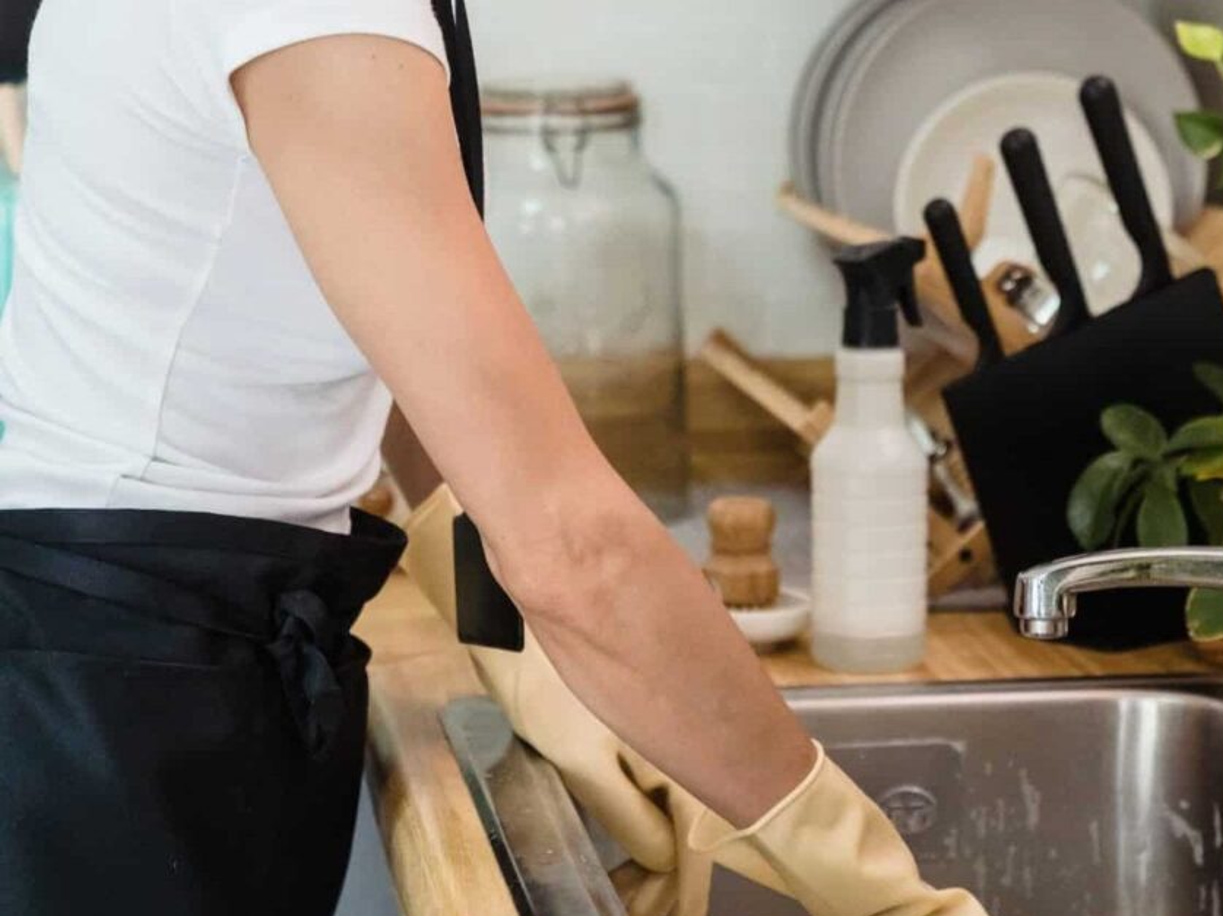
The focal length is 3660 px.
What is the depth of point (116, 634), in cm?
174.8
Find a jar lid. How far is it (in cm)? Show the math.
Position in the image: (561, 102)
Edge pixels: (481, 101), (637, 104)
Size in the image = √((637 - 481)² + (104 - 101)²) = 156 px
Real size ≈ 10.6 cm
Depth = focal length · real size / size in the image = 3660 · 10.6 / 156 = 248.7 cm
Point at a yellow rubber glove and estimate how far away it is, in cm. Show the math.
Position in the image: (589, 756)
Edge pixels: (406, 522), (706, 907)
Size in the image = √((706 - 406)² + (907 - 522)²) = 488 px
Real size ≈ 25.1 cm
Depth = focal length · real size / size in the image = 3660 · 25.1 / 488 = 188.2 cm
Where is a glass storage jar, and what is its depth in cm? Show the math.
Position in the image: (598, 266)
Edge pixels: (541, 81), (672, 517)
Size in the image = √((672 - 541)² + (517 - 81)²) = 455 px
Real size ≈ 31.0 cm
Depth = focal length · real size / size in the image = 3660 · 31.0 / 455 = 249.4 cm
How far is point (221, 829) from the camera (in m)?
1.775
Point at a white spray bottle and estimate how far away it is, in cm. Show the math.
Position in the image: (871, 481)
Edge pixels: (865, 672), (877, 244)
Size in the image = √((877 - 865)² + (672 - 244)²) = 428 px
Real size ≈ 24.9 cm
Depth = focal length · real size / size in the image = 3660 · 24.9 / 428 = 212.9 cm
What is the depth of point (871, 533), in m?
2.131
